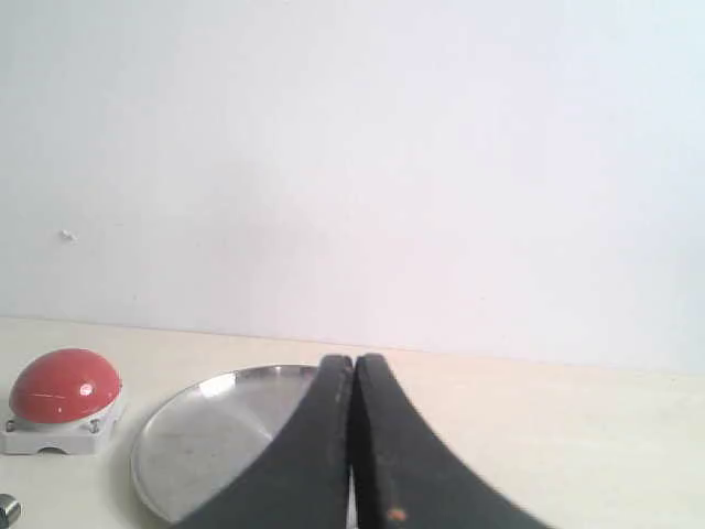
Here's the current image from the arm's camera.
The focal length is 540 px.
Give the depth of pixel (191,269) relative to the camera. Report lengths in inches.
Approximately 27.0 in.
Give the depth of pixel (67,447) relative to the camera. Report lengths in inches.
Approximately 18.0 in.
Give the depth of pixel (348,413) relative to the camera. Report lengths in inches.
Approximately 3.7 in.
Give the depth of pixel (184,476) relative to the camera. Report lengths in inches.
Approximately 17.3 in.
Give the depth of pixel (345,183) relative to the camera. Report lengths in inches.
Approximately 24.5 in.
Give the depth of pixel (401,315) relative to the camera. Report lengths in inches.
Approximately 26.5 in.
